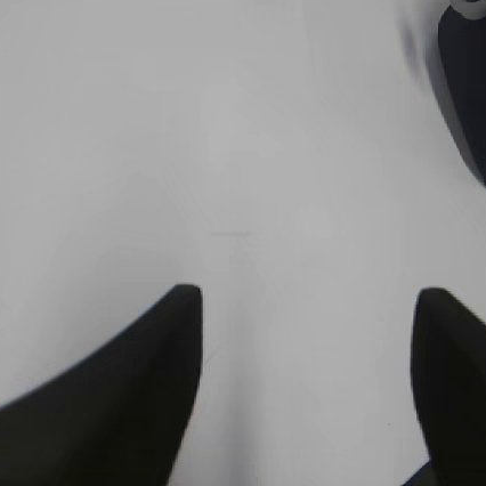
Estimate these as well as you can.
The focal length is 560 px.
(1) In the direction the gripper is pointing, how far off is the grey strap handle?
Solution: About 406 mm.
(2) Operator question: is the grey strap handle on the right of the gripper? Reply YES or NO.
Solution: YES.
